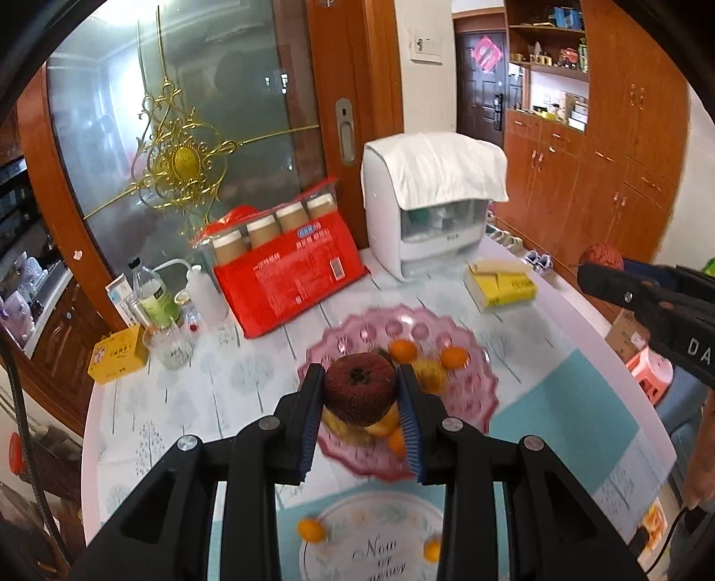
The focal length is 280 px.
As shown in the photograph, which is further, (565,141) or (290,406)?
(565,141)

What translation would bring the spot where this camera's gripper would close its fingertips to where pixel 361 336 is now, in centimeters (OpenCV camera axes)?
(0.9, 2.0, 31.2)

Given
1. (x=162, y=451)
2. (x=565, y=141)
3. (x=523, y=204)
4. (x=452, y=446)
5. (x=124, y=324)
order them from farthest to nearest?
(x=523, y=204)
(x=565, y=141)
(x=124, y=324)
(x=162, y=451)
(x=452, y=446)

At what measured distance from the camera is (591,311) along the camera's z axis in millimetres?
1359

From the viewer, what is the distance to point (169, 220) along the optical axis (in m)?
0.497

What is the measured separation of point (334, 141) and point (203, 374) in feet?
1.806

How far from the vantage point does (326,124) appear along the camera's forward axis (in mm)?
495

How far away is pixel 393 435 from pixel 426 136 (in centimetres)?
49.4

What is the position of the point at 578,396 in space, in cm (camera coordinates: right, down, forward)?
(38.9, 16.4, 34.4)

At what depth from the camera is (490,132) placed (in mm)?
2238

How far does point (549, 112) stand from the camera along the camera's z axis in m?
1.170

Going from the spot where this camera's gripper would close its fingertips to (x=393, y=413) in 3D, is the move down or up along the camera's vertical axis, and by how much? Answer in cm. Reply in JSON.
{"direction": "down", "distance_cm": 10.1}

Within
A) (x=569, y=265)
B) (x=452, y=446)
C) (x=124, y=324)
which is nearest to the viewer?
(x=452, y=446)

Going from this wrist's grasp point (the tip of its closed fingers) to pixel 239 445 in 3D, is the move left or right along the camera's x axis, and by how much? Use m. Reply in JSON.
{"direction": "left", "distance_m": 0.033}

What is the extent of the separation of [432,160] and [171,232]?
1.885 feet

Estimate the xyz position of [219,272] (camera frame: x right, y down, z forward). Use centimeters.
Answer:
(-23.7, -5.2, 43.3)

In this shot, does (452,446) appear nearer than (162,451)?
Yes

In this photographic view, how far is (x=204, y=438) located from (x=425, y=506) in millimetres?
351

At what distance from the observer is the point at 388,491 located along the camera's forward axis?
299mm

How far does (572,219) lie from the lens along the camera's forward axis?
1385 millimetres

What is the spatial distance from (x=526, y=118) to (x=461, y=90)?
57.68 inches

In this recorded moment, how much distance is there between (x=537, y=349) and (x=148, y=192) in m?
0.859

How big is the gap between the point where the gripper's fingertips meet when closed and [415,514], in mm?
287

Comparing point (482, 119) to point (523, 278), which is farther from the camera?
point (482, 119)

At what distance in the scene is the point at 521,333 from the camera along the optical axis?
1.514ft

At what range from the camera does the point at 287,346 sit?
0.493 meters

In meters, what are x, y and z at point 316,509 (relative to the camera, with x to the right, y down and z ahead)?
(-0.052, 0.273, 0.286)
